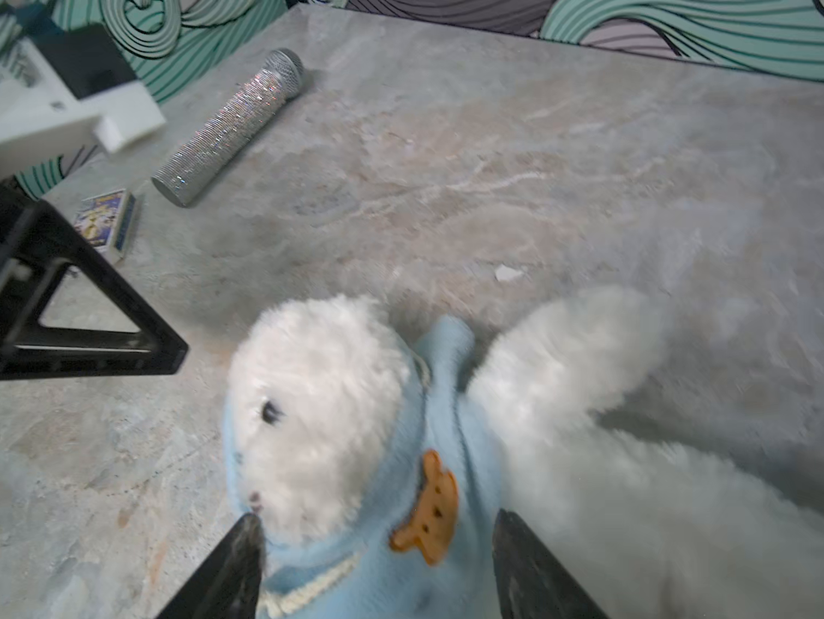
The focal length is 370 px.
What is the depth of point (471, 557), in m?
0.144
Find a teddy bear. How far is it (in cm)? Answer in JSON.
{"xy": [384, 447], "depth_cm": 15.1}
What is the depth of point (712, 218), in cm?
28.1
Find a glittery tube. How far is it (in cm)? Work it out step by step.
Pixel: (198, 160)
Endpoints: (165, 196), (298, 59)
Size in pixels = √((298 - 165)² + (196 - 59)²) = 191 px
True size ≈ 22.3 cm
Distance = focal length × true size / size in pixels = 370 × 22.3 / 191 = 43.2 cm
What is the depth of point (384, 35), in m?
0.519
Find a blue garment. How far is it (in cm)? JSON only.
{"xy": [402, 604], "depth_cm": 13.9}
